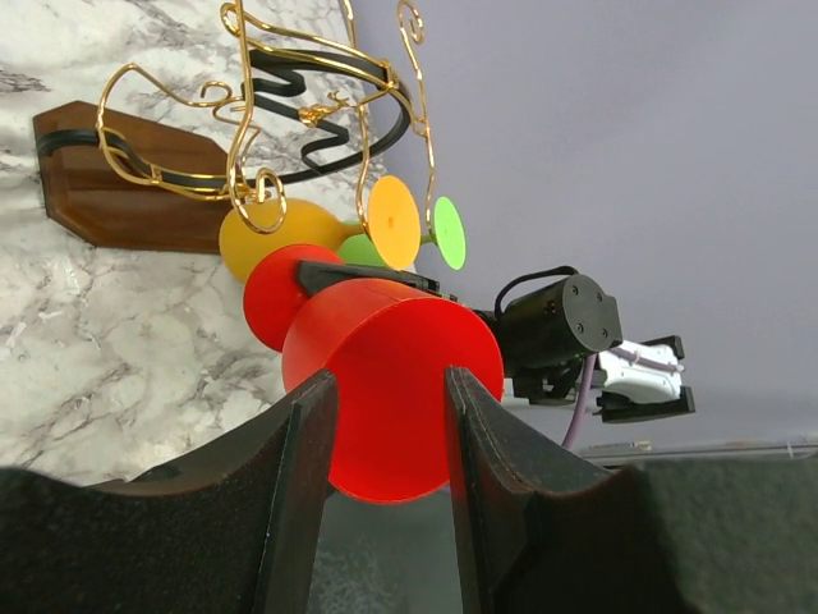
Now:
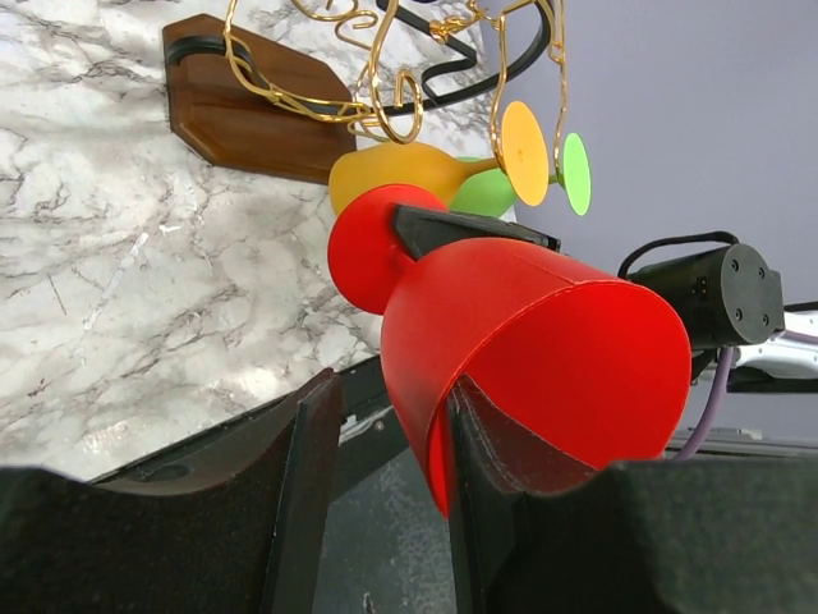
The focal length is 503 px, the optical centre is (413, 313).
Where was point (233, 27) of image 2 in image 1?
[107, 117]
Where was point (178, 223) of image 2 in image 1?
[59, 308]
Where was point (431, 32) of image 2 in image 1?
[300, 118]
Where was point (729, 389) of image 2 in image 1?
[607, 411]
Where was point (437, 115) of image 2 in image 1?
[328, 177]
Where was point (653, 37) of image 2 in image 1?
[517, 100]
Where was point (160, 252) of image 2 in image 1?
[40, 340]
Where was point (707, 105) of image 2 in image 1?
[568, 157]
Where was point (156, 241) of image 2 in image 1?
[35, 329]
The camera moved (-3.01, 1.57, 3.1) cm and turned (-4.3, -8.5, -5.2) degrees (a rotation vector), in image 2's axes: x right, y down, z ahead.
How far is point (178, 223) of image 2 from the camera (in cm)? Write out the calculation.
Same point in image 1: (59, 308)
Lens distortion: small
Corrected for the turn = (59, 308) rotated by (4.3, 8.5, 5.2) degrees = (162, 246)
Parallax in y = 246 - 223 = 23 px
Pixels from centre = 246 - 313 = -67 px
Depth = (focal length * move down - pixels from centre * move ahead) / parallax = (503 * 1.57 - (-67) * 3.1) / 23 = (789.71 - (-207.7)) / 23 = 997.41 / 23 = 43.4 cm
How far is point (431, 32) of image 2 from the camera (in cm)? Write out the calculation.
Same point in image 1: (300, 118)
Lens distortion: small
Corrected for the turn = (300, 118) rotated by (4.3, 8.5, 5.2) degrees = (394, 71)
Parallax in y = 71 - 32 = 39 px
Pixels from centre = 71 - 313 = -242 px
Depth = (focal length * move down - pixels from centre * move ahead) / parallax = (503 * 1.57 - (-242) * 3.1) / 39 = (789.71 - (-750.2)) / 39 = 1539.91 / 39 = 39.5 cm
